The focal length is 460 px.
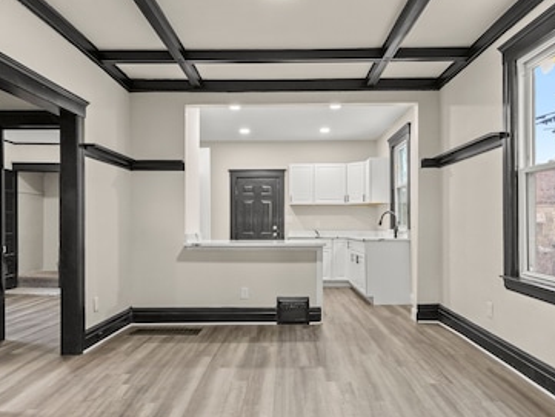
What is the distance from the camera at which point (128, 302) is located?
4758 millimetres

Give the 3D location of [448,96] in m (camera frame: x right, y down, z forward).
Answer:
(1.70, -1.11, 4.61)

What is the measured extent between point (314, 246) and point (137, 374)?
2250 mm

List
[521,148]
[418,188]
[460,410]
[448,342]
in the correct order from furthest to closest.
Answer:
[418,188] > [448,342] > [521,148] > [460,410]

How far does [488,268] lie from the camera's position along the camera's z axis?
373 cm

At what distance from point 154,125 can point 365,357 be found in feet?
10.2

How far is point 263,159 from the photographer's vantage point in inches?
340

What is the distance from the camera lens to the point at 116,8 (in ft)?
10.7

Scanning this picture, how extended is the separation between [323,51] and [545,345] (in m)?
2.82

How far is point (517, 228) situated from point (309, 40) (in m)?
2.18

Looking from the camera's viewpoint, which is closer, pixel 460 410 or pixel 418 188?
pixel 460 410

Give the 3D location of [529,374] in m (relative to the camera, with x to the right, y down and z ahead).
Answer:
(1.66, 1.09, 2.99)

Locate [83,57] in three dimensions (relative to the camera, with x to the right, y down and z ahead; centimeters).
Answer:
(-158, -123, 384)

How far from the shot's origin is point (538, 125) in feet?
10.4

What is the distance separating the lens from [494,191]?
142 inches

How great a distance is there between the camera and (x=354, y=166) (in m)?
8.03

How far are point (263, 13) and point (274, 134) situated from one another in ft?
15.0

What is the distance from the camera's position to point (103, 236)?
4.23 m

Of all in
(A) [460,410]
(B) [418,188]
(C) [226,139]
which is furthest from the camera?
(C) [226,139]

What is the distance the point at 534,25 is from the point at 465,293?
2.28 metres

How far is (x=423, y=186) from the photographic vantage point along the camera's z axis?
4.82m

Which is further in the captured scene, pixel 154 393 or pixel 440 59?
pixel 440 59

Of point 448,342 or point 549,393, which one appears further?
point 448,342
